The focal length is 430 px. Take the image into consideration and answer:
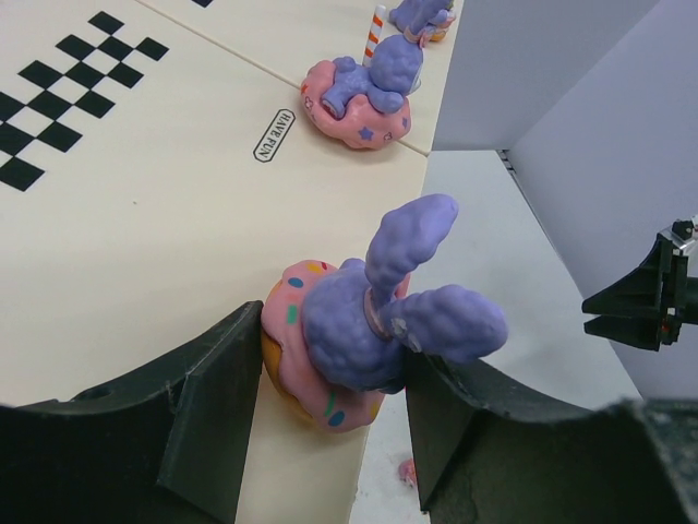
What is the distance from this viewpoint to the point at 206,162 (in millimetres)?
191

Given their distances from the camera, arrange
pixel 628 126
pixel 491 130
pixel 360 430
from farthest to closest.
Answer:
pixel 491 130 → pixel 628 126 → pixel 360 430

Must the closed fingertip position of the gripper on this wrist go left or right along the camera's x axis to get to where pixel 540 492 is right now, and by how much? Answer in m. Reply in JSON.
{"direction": "right", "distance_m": 0.028}

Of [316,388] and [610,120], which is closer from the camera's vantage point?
[316,388]

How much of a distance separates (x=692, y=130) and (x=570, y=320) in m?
0.419

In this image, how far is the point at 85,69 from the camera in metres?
0.188

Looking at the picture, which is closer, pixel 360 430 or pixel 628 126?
pixel 360 430

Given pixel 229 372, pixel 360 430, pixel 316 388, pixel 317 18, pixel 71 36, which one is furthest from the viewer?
pixel 317 18

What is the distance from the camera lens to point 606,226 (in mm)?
940

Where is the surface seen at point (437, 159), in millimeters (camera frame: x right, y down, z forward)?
(211, -247, 992)

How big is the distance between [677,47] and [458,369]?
102.0 cm

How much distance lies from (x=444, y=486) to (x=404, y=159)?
0.186m

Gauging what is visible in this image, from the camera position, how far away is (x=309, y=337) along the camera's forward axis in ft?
0.409

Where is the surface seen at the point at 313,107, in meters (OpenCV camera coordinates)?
(-0.016, -0.078, 0.211)

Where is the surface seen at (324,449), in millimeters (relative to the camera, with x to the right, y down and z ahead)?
(-8, 64, 150)

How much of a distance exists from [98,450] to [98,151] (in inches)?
6.18

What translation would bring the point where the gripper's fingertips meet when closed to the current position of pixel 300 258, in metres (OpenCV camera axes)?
(-0.015, -0.021, 0.036)

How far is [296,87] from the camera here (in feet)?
0.768

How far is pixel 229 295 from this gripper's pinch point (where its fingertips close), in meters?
0.044

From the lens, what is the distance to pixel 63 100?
177 mm

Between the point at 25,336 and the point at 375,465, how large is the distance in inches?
21.49

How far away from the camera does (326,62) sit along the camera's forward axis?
0.707 ft

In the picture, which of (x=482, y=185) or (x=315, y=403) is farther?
(x=482, y=185)

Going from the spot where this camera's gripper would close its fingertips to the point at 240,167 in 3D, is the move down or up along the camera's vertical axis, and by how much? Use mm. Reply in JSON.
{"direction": "up", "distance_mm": 63}

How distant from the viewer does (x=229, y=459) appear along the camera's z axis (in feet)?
0.343

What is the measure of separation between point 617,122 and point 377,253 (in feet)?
3.366

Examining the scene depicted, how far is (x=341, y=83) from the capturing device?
0.207 meters
